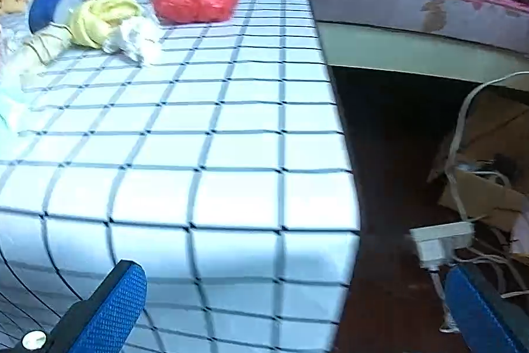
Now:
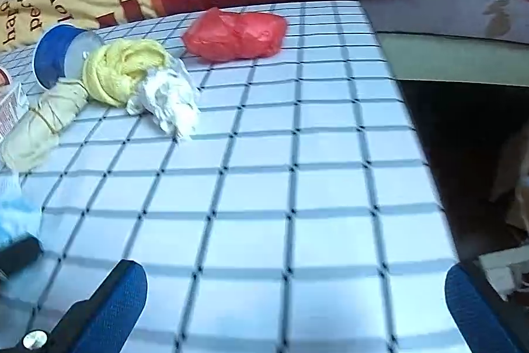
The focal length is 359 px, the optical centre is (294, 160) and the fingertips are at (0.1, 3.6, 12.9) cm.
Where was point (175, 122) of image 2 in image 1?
[141, 53]
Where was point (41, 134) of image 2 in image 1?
[32, 62]
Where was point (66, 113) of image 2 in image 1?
[54, 49]
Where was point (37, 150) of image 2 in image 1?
[26, 74]
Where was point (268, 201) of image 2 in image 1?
[194, 124]
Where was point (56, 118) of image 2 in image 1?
[46, 50]
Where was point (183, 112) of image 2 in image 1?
[148, 46]
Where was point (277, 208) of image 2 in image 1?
[200, 129]
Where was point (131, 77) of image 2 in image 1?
[109, 25]
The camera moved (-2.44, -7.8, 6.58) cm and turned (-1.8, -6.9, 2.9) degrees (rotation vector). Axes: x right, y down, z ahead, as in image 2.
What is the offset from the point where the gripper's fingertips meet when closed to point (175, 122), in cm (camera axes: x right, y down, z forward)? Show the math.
Match in image 1: (141, 53)
Lens distortion: too large to triangulate
Depth by eye ≈ 25.7 cm
Right of the camera ≈ -8.9 cm
Down from the camera ≈ -2.9 cm
Offset = (right, down, depth) − fingertips = (-8.9, -2.9, 25.7) − (0.1, 3.6, 12.9) = (-9.0, -6.5, 12.8) cm
Between the fingers? no
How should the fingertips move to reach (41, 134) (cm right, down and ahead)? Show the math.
Match in image 1: (32, 62)
Lens distortion: too large to triangulate
Depth by eye ≈ 25.7 cm
Right of the camera ≈ -22.1 cm
Down from the camera ≈ -2.3 cm
Offset = (right, down, depth) − fingertips = (-22.1, -2.3, 25.7) − (0.1, 3.6, 12.9) = (-22.2, -5.9, 12.8) cm
Between the fingers? no
